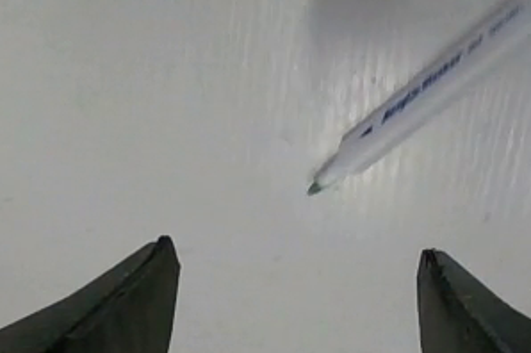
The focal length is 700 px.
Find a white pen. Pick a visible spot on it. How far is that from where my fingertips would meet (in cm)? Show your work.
Where the fingertips would meet: pixel (297, 264), depth ≈ 14.9 cm
White pen: pixel (453, 77), depth ≈ 22.1 cm
Ahead = object depth − fingertip depth = 22.1 − 14.9 = 7.2 cm
Right of the fingertips ≈ 4.6 cm
Down from the fingertips ≈ -5.0 cm
Distance = √(ahead² + right² + down²) = √(7.2² + 4.6² + (-5.0)²) = 9.9 cm
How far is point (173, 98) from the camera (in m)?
0.247
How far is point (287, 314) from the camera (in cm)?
28.0
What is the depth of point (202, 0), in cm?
22.8
